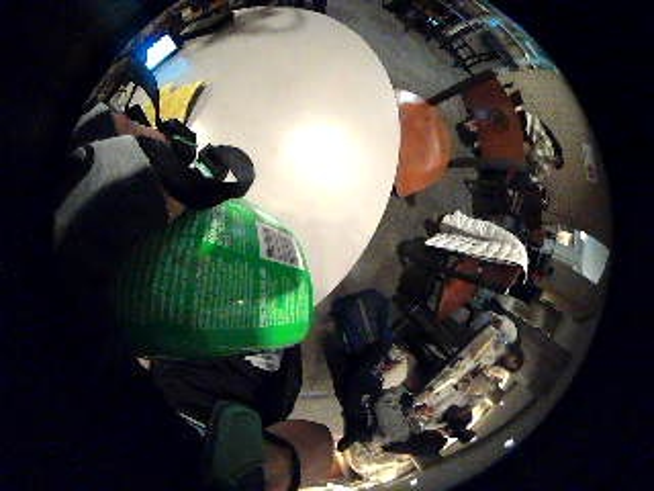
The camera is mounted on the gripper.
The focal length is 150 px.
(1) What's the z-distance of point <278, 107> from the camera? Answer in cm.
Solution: around 15 cm
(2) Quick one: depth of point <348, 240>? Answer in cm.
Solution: around 22 cm
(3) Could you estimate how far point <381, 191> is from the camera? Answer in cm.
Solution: around 21 cm
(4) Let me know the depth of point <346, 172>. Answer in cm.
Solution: around 19 cm
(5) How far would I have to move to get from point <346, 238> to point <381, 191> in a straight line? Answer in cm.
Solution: around 9 cm
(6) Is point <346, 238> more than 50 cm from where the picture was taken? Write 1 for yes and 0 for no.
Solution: 0
